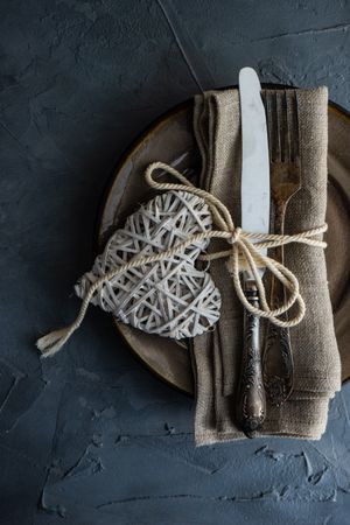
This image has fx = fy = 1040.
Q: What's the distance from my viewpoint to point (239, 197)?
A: 68.1cm
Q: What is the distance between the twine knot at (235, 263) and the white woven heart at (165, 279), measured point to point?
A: 4.6cm
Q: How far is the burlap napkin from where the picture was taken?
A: 67.9cm
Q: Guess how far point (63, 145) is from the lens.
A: 72.7cm
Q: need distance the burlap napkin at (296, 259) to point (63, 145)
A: 18.4cm
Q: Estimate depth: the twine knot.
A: 66.4cm
